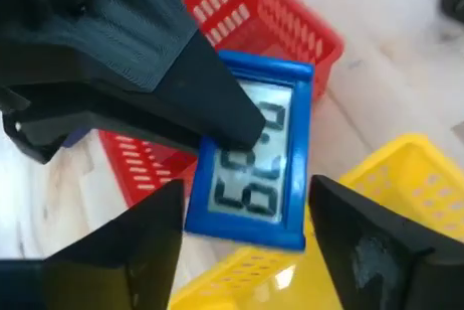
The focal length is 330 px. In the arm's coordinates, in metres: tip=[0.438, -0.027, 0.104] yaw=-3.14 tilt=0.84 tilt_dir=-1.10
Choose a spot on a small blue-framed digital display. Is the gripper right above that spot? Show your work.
Small blue-framed digital display: at (255, 158)
Where the gripper would land: (251, 188)
Offset right in the picture ≈ 0.006 m
Offset up in the picture ≈ 0.007 m
Picture right, in the arm's axes = (cos(yaw), sin(yaw)) = (cos(-3.14), sin(-3.14)) = (-1.000, -0.002)
Picture up, in the arm's axes = (-sin(yaw), cos(yaw)) = (0.002, -1.000)
Move = offset right × picture right + offset up × picture up = 0.006 × (-1.000, -0.002) + 0.007 × (0.002, -1.000) = (-0.006, -0.007) m
New position = tip + move = (0.438, -0.027) + (-0.006, -0.007) = (0.432, -0.034) m
Distance to move = √((-0.006)² + (-0.007)²) = 0.009 m
Lined up (within 0.02 m)? 0.009 < 0.02, so yes
